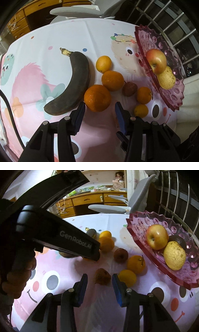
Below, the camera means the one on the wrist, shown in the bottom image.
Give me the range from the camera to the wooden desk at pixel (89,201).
904mm
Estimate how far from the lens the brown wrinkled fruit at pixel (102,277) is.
132mm
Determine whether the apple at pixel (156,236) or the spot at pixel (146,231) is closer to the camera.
The apple at pixel (156,236)
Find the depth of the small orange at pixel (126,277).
120mm
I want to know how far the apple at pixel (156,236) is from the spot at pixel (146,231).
37mm
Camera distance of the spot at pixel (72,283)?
152mm
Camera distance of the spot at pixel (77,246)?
60mm
